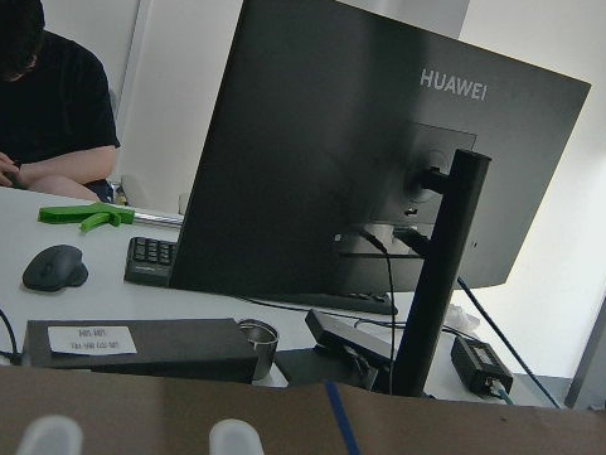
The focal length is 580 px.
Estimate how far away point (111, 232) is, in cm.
100.5
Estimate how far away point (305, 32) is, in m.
0.547
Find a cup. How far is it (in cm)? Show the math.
Pixel: (262, 335)
Endpoints: (255, 318), (269, 369)
Size in pixels = sqrt((269 - 255)^2 + (369 - 318)^2) = 53 px
Actual size ≈ 6.2 cm
Depth = focal length * actual size / size in pixels = 580 * 6.2 / 53 = 67.8 cm
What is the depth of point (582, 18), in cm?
193.2
